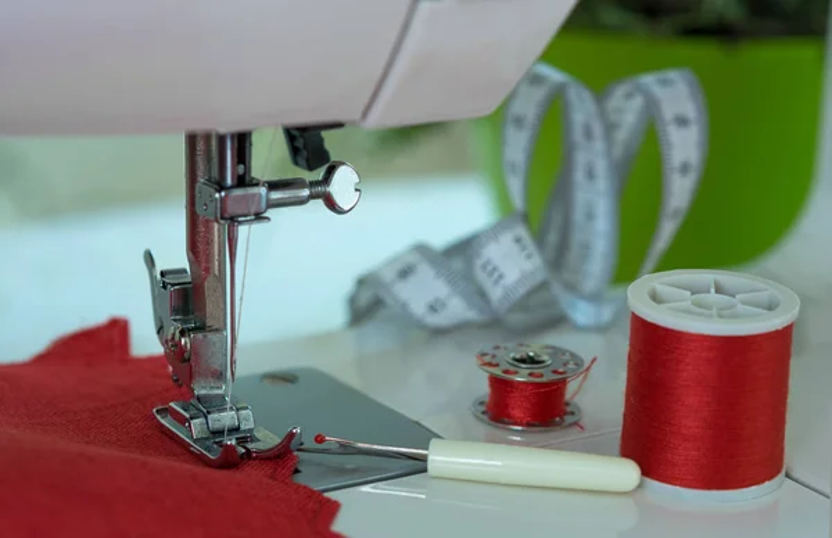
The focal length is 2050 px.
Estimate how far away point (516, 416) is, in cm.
44.7
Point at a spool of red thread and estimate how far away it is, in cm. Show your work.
Pixel: (709, 382)
Endpoints: (709, 271), (709, 498)
Apparent size = 498 - 271 = 227 px
Real size ≈ 4.5 cm
Distance = focal length * real size / apparent size = 2050 * 4.5 / 227 = 40.6 cm
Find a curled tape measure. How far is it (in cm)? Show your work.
Pixel: (569, 208)
Endpoints: (352, 322), (699, 89)
Apparent size = sqrt((699 - 352)^2 + (322 - 89)^2) = 418 px
Real size ≈ 11.1 cm
Distance = focal length * real size / apparent size = 2050 * 11.1 / 418 = 54.4 cm
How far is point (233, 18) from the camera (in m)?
0.36
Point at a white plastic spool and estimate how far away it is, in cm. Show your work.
Pixel: (713, 319)
Endpoints: (707, 269), (718, 499)
Apparent size = sqrt((718 - 707)^2 + (499 - 269)^2) = 230 px
Real size ≈ 4.7 cm
Distance = focal length * real size / apparent size = 2050 * 4.7 / 230 = 41.9 cm
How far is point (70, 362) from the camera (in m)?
0.49
